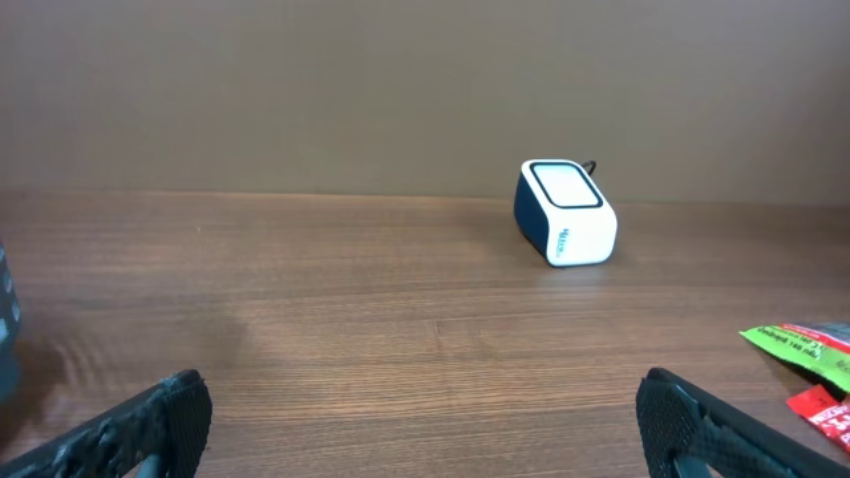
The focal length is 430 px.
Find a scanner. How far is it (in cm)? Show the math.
Position in the image: (566, 211)
Endpoints: (514, 213), (614, 213)
Span in pixels = 614 - 514 = 100 px
True span ≈ 11.7 cm
Depth = focal length × true span / span in pixels = 430 × 11.7 / 100 = 50.3 cm
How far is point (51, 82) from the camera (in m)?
0.497
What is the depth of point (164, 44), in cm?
49.2
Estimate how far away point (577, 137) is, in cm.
62.3
